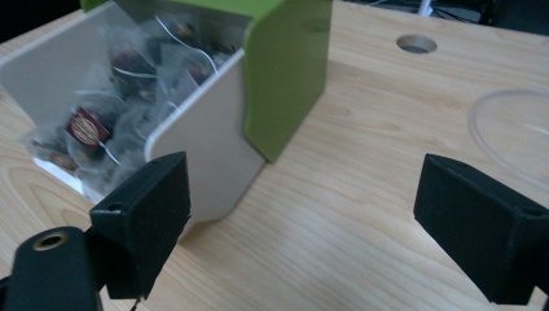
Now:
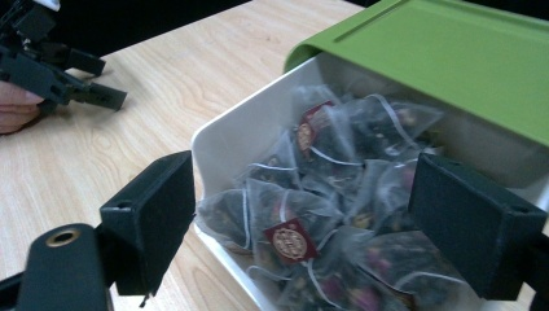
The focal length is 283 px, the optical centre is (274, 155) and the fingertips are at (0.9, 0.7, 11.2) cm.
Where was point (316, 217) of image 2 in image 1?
[110, 110]
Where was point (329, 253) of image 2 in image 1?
[119, 132]
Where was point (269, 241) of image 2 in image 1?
[73, 136]
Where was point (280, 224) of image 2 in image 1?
[72, 115]
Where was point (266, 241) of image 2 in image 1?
[72, 138]
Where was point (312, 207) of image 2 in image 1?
[106, 104]
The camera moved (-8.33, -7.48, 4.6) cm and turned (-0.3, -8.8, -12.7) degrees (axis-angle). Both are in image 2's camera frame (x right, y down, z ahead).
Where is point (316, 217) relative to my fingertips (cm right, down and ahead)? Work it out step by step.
Match in image 1: (110, 110)
Lens distortion: small
Corrected for the turn = (110, 110) rotated by (0.3, 8.8, 12.7) degrees = (176, 84)
Parallax in x = 176 - 316 = -140 px
Pixels from centre = 176 - 274 = -98 px
Depth = (focal length * move right - pixels from centre * move ahead) / parallax = (283 * (-8.33) - (-98) * 4.6) / (-140) = (-2357.39 - (-450.8)) / (-140) = -1906.59 / (-140) = 13.6 cm
Right of the camera = (x - centre x) * depth / focal length = (316 - 274) * 13.6 / 283 = 2.0 cm
Down from the camera = (y - centre y) * depth / focal length = (217 - 155) * 13.6 / 283 = 3.0 cm
Offset = (right, down, depth) - fingertips = (2.0, 3.0, 13.6) - (0.9, 0.7, 11.2) = (1.1, 2.3, 2.4) cm
Between the fingers? no
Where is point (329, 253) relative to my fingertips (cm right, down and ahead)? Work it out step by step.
Match in image 1: (119, 132)
Lens distortion: small
Corrected for the turn = (119, 132) rotated by (0.3, 8.8, 12.7) degrees = (179, 105)
Parallax in x = 179 - 329 = -150 px
Pixels from centre = 179 - 274 = -95 px
Depth = (focal length * move right - pixels from centre * move ahead) / parallax = (283 * (-8.33) - (-95) * 4.6) / (-150) = (-2357.39 - (-437)) / (-150) = -1920.39 / (-150) = 12.8 cm
Right of the camera = (x - centre x) * depth / focal length = (329 - 274) * 12.8 / 283 = 2.5 cm
Down from the camera = (y - centre y) * depth / focal length = (253 - 155) * 12.8 / 283 = 4.4 cm
Offset = (right, down, depth) - fingertips = (2.5, 4.4, 12.8) - (0.9, 0.7, 11.2) = (1.6, 3.7, 1.6) cm
Between the fingers? no
